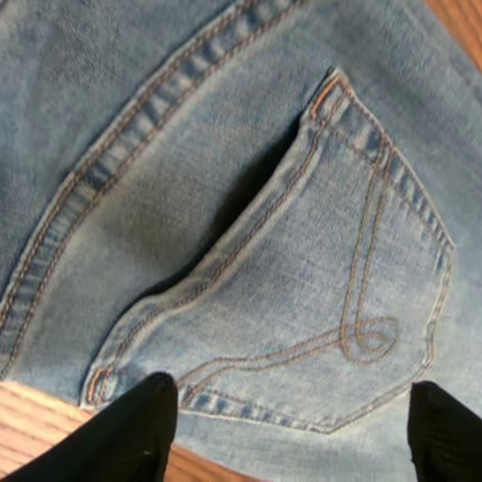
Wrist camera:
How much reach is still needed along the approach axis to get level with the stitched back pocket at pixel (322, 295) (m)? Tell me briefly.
0.126 metres forward.
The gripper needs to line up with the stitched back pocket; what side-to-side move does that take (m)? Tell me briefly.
Maybe 0.014 metres to the right.
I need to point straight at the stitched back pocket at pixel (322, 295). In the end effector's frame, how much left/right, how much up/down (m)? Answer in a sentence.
It's 0.014 metres to the right and 0.056 metres down in the gripper's frame.
